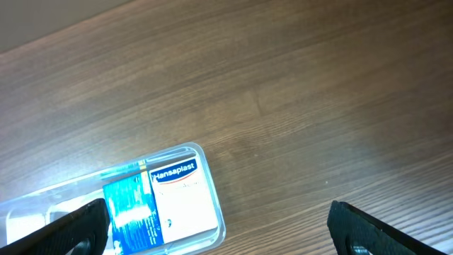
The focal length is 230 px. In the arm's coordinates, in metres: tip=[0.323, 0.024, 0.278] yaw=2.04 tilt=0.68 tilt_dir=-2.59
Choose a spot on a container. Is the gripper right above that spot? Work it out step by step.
Container: pixel (175, 167)
Spot straight below the gripper: (237, 192)
Offset right in the image ≈ -0.092 m
Offset up in the image ≈ 0.037 m
Image right, in the arm's axes = (cos(yaw), sin(yaw)) = (cos(2.04), sin(2.04)) = (-0.452, 0.892)
Image up, in the arm's axes = (-sin(yaw), cos(yaw)) = (-0.892, -0.452)
Move = offset right * image right + offset up * image up = -0.092 * (-0.452, 0.892) + 0.037 * (-0.892, -0.452) = (0.009, -0.099) m
Goal = tip + move = (0.323, 0.024) + (0.009, -0.099) = (0.332, -0.075) m
Length of the move = sqrt(0.009^2 + (-0.099)^2) = 0.099 m
Lined up (within 0.02 m)? 0.099 >= 0.02, so no
